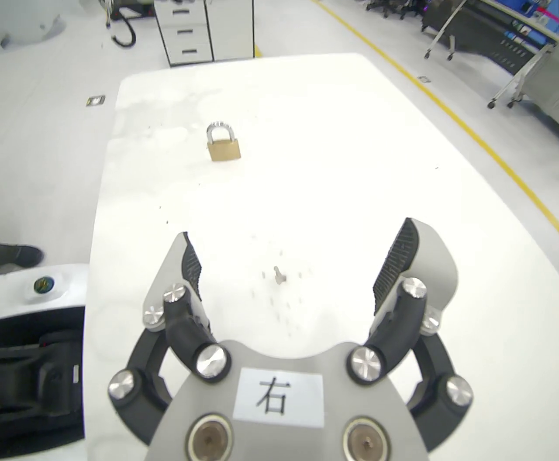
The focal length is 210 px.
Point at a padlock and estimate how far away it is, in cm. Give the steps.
Position in the image: (222, 149)
Edges: (207, 144), (235, 138)
Apparent span = √((235 - 207)² + (144 - 138)²) = 29 px
Physical span ≈ 4.2 cm
Depth = focal length × physical span / apparent span = 210 × 4.2 / 29 = 30.4 cm
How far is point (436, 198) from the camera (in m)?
0.30
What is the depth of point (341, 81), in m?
0.46
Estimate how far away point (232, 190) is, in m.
0.30
